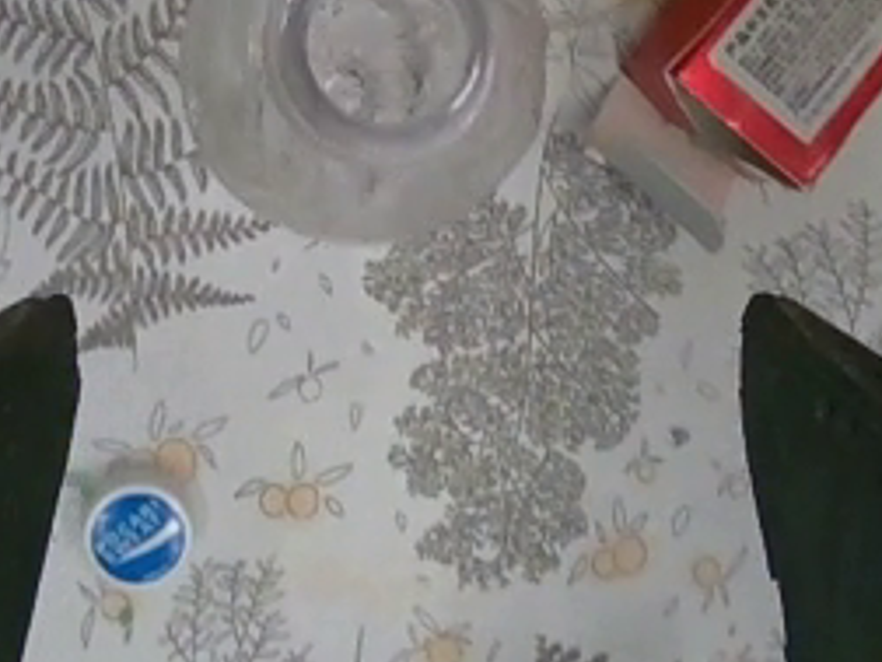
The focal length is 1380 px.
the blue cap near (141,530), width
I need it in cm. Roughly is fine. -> About 3 centimeters across.
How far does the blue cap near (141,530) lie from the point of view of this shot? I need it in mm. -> Close to 364 millimeters.
